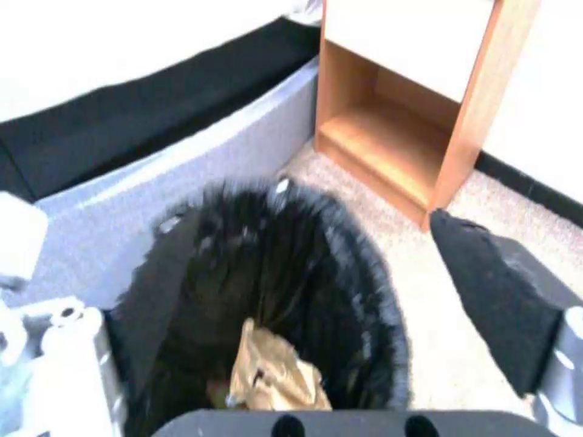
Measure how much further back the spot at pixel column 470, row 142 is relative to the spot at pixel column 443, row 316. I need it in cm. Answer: 9.7
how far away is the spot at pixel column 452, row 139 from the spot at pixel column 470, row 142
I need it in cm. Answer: 14.0
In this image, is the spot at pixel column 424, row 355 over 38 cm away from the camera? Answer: yes
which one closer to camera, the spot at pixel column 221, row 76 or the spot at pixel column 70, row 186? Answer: spot at pixel column 70, row 186
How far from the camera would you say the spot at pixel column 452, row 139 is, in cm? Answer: 63.6
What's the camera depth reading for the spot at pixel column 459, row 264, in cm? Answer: 10.2
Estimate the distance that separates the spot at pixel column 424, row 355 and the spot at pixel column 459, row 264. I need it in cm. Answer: 56.0
